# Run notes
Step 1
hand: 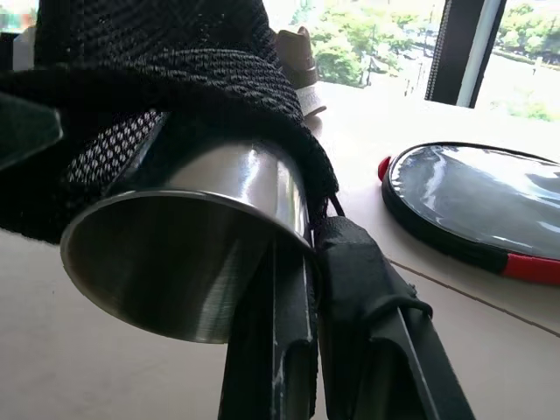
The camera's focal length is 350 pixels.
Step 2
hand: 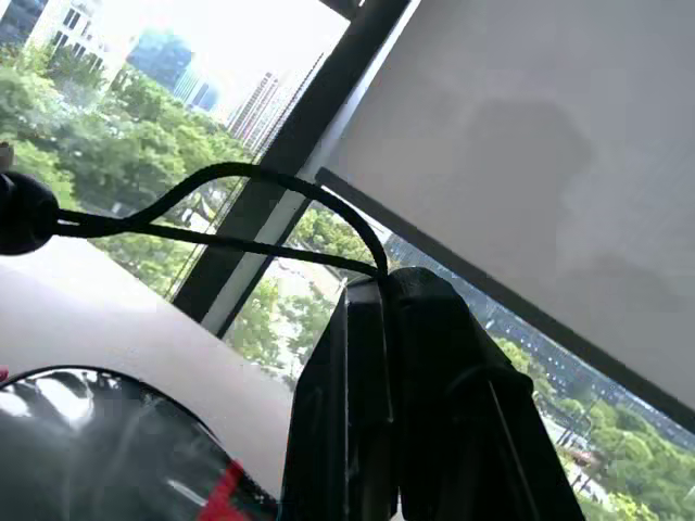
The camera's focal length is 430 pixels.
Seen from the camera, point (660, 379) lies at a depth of 580 mm.
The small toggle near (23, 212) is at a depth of 86 mm.
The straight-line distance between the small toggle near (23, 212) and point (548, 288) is 615 mm.
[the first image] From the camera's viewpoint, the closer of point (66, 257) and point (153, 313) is point (66, 257).
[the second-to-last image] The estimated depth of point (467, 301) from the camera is 205 mm.
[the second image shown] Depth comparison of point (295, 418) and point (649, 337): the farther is point (649, 337).
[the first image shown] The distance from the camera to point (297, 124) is 80 mm.
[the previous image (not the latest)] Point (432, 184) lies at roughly 291 mm from the camera.
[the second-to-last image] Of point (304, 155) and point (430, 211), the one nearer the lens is point (304, 155).
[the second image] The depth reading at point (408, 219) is 628 mm.
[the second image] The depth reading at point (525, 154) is 591 mm.
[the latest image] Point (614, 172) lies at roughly 558 mm from the camera.
